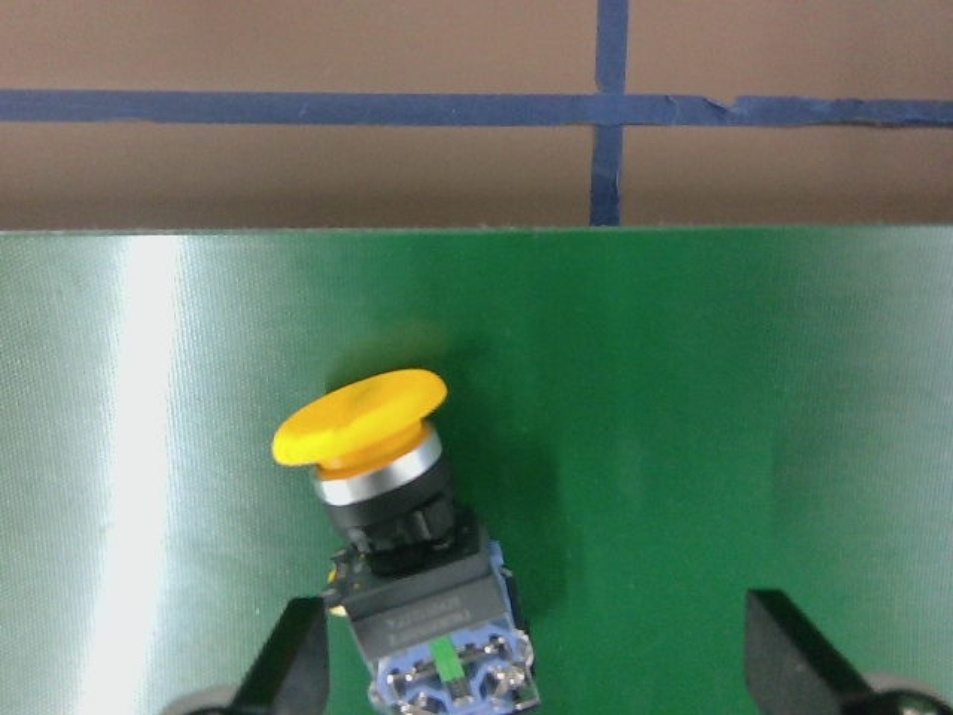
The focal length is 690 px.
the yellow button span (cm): 4.0
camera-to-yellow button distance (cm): 15.0
